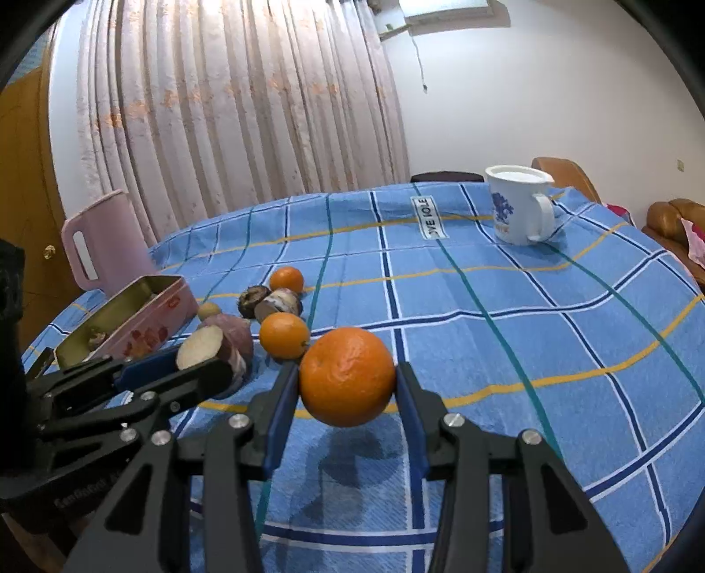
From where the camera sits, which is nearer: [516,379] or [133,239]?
[516,379]

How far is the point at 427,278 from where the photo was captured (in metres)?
0.26

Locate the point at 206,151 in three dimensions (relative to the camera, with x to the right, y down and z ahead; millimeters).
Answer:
(-659, -720, 1023)

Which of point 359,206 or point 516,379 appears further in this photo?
point 359,206

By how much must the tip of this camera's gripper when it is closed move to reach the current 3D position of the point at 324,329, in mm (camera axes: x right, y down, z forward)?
(-18, -13, 96)

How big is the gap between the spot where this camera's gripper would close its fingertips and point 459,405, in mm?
68

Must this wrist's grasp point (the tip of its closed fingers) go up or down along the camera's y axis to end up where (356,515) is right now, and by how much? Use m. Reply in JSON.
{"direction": "down", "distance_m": 0.062}

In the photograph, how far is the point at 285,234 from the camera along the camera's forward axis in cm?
43.6

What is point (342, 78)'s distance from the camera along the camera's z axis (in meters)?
1.50

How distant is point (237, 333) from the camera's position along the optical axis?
7.25 inches

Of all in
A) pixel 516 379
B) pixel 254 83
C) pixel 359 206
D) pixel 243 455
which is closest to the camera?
pixel 243 455

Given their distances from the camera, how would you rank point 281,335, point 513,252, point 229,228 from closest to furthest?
point 281,335
point 513,252
point 229,228

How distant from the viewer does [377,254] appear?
33.4cm

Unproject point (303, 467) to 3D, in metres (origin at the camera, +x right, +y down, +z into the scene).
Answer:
(-0.022, 0.088, 0.123)

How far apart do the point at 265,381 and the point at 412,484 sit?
12.4 centimetres

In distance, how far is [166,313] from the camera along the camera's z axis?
25.5cm

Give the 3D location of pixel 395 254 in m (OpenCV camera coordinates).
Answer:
(0.064, -0.059, 0.328)

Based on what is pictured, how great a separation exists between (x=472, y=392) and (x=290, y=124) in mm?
1610

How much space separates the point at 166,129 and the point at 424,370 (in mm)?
1328

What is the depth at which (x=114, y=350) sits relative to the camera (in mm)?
193

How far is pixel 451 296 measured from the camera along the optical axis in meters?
0.23

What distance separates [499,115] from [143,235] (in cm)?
262.8

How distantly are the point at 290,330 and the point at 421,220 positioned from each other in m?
0.29

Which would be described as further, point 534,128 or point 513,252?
point 534,128

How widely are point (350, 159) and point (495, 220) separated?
175.2 centimetres

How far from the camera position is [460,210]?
0.38 meters

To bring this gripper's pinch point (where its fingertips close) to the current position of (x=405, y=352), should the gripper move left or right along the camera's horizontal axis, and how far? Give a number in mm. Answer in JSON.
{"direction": "right", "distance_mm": 42}
